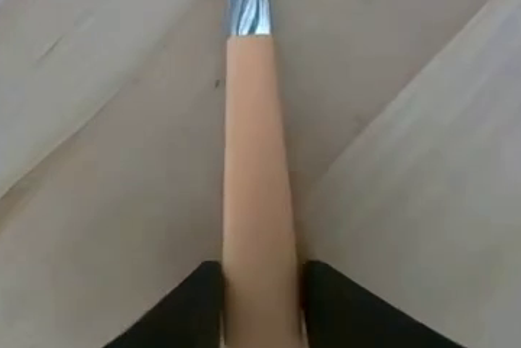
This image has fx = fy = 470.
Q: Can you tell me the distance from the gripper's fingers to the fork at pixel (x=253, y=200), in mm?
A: 26 mm
